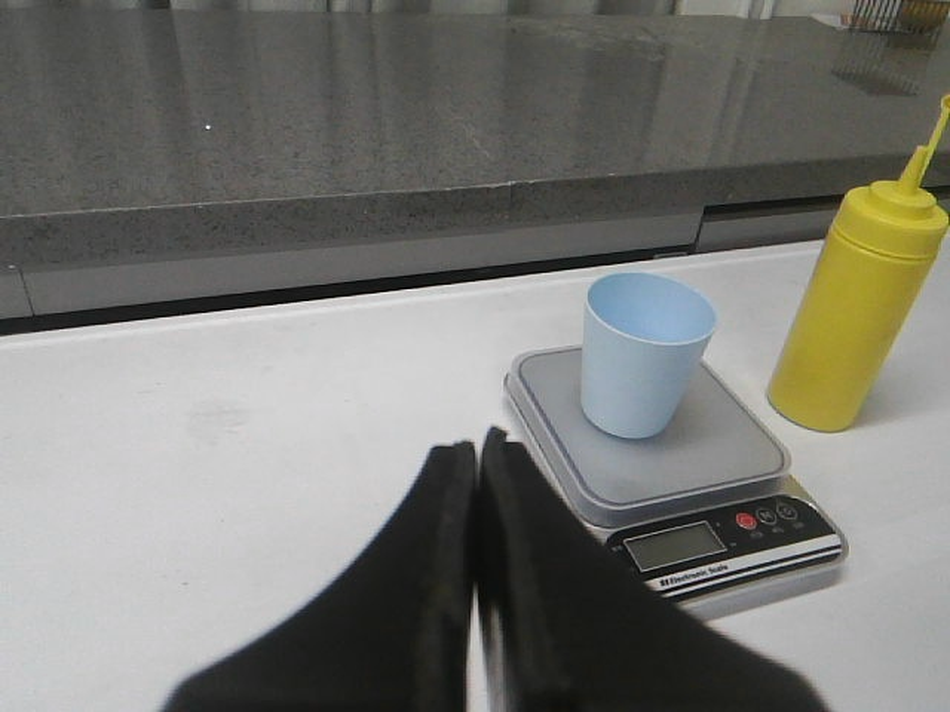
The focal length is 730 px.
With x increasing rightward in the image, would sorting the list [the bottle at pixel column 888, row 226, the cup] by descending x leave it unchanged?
yes
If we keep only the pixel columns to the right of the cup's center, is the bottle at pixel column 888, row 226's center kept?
yes
